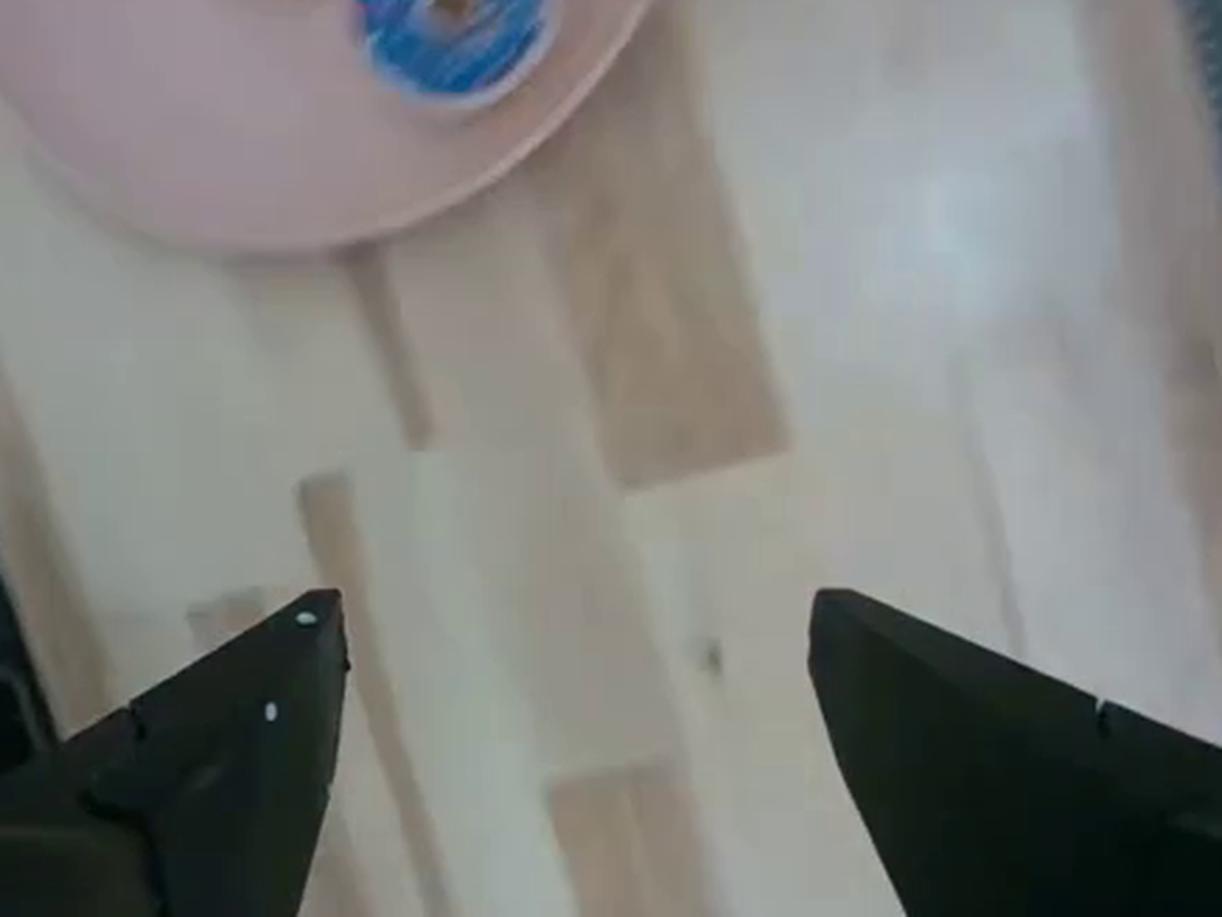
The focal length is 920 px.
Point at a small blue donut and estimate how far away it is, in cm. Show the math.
Pixel: (455, 12)
Edge pixels: (362, 32), (547, 32)
Apparent size = 547 - 362 = 185 px
Real size: about 4.4 cm
Depth = focal length * real size / apparent size = 920 * 4.4 / 185 = 21.9 cm
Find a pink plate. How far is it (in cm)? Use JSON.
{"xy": [220, 124], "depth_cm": 23.9}
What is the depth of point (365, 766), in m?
0.264
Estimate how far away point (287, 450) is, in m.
0.256
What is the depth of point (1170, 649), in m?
0.226
